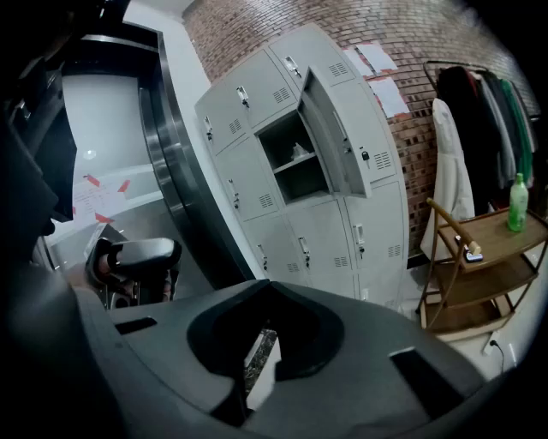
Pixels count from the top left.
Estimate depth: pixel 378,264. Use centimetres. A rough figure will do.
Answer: 57 cm
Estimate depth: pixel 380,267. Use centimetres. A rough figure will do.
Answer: 57 cm
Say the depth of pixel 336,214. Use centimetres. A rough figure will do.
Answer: 59 cm
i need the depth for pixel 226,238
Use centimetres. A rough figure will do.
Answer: 73 cm
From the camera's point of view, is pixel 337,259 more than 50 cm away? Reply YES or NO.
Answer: YES
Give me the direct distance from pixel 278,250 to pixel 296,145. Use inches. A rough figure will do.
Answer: 25 in
